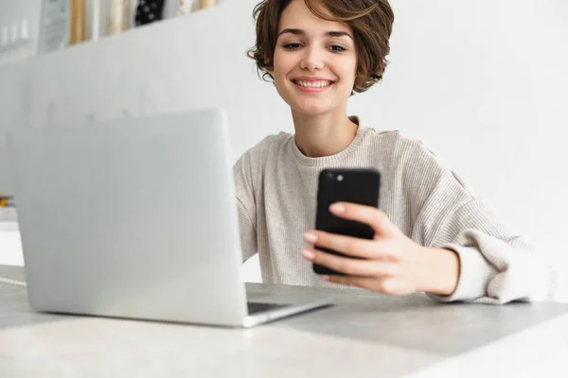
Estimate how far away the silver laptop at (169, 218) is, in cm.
74.0
